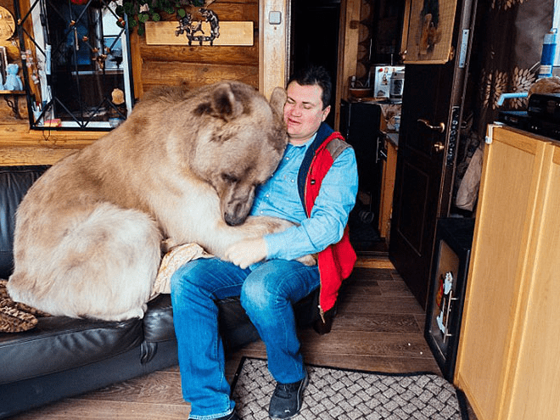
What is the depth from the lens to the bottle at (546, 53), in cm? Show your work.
Edge pixels: (552, 28), (545, 77)
Physical size parallel to the image plane ≈ 24.4 cm
Apparent size = √((552 − 545)² + (77 − 28)²) = 49 px
Focal length ≈ 460 px
Depth = focal length × physical size / apparent size = 460 × 24.4 / 49 = 229.1 cm
